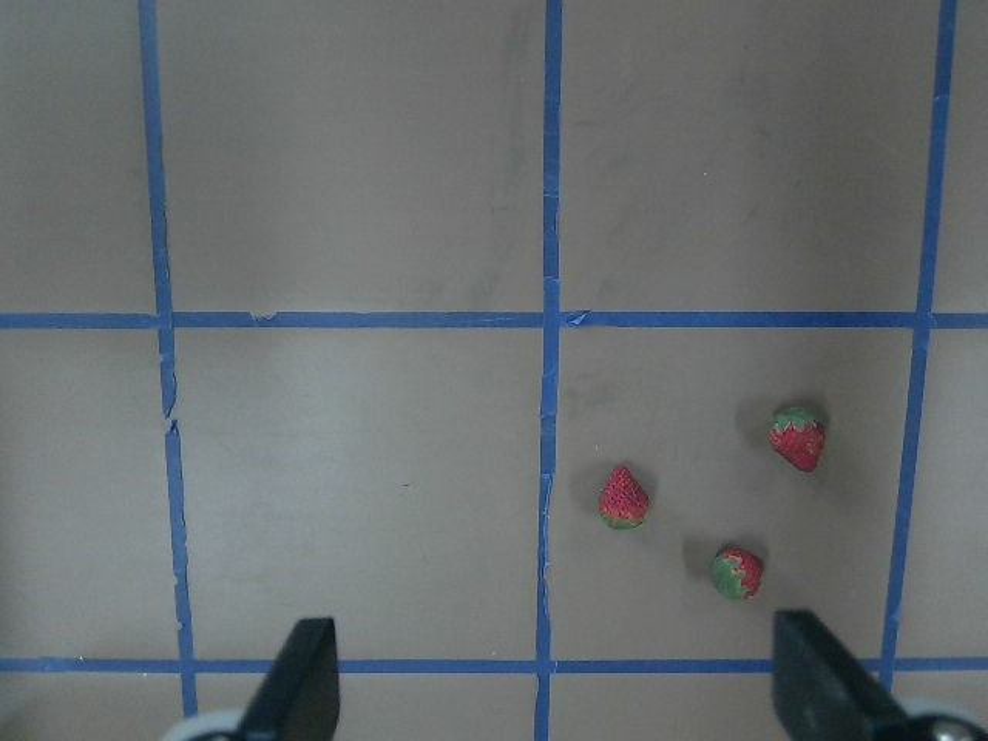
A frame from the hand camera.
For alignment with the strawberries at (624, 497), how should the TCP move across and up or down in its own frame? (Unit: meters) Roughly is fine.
Right by 0.06 m, then down by 0.05 m.
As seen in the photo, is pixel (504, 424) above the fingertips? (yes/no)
Yes.
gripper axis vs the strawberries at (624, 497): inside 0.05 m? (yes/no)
No.
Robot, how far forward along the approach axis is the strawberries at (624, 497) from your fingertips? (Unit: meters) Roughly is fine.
Roughly 0.28 m.
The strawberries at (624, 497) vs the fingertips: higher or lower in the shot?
Higher.
